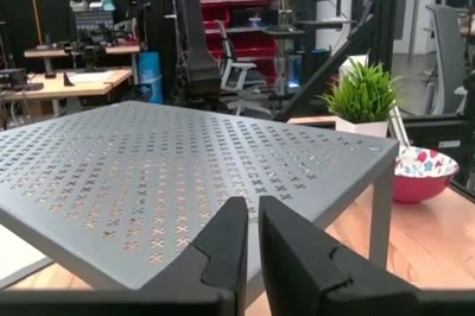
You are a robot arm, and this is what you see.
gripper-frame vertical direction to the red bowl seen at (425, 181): Down
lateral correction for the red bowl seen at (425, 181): Right
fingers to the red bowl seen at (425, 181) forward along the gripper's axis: 12.9 in
